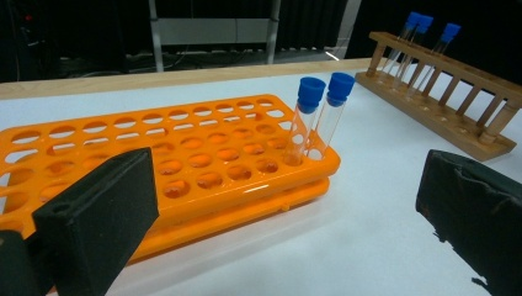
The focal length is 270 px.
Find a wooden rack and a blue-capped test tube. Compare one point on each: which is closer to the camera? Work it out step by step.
Wooden rack: pixel (475, 137), depth: about 34.5 cm
Blue-capped test tube: pixel (312, 85), depth: about 16.5 cm
Compare the depths: 16.5 < 34.5
Answer: blue-capped test tube
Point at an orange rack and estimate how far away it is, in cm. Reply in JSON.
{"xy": [227, 183], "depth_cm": 18.3}
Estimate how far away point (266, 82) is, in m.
0.438
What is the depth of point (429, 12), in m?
1.100
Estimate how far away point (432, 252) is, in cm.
21.6
